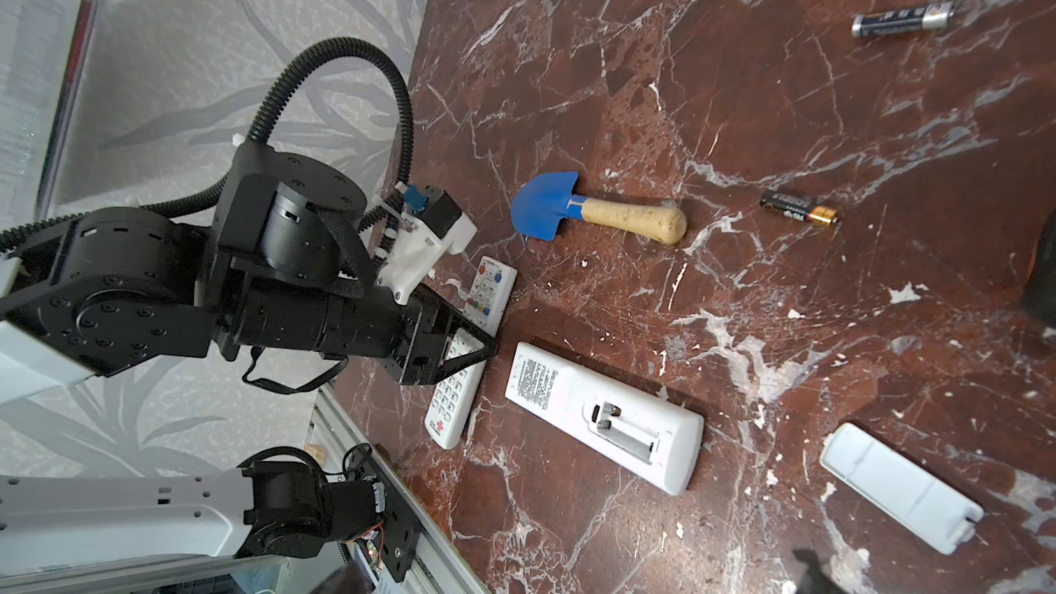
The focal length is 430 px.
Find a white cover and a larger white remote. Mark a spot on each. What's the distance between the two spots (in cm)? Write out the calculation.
White cover: at (900, 486), depth: about 20.2 cm
Larger white remote: at (604, 413), depth: about 30.7 cm
Gap in the image plane: about 13.2 cm
Depth gap = 30.7 - 20.2 = 10.5 cm
Distance = sqrt(gap in the image plane^2 + depth gap^2) = sqrt(13.2^2 + 10.5^2) = 16.9 cm
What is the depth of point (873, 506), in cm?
21.0
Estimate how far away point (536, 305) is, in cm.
39.9
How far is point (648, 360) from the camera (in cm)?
30.9
